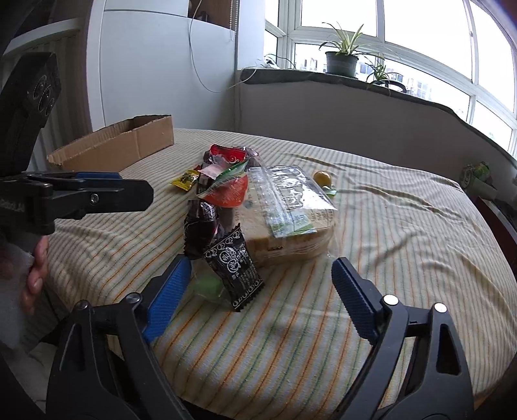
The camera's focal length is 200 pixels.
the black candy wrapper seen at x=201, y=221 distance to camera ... 0.109m
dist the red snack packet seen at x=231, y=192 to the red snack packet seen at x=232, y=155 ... 0.081m
